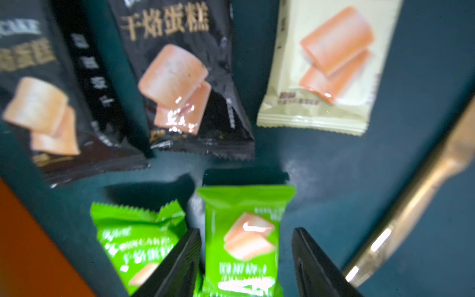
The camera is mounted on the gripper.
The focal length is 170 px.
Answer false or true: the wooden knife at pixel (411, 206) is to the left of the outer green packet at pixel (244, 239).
False.
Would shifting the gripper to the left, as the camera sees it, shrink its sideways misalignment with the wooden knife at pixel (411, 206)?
No.
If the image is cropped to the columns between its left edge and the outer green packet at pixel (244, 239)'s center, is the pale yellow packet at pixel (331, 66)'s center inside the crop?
No.
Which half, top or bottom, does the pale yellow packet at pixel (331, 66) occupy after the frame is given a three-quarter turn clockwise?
Top.
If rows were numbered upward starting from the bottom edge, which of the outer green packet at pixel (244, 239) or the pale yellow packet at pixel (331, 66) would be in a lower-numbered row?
The outer green packet.
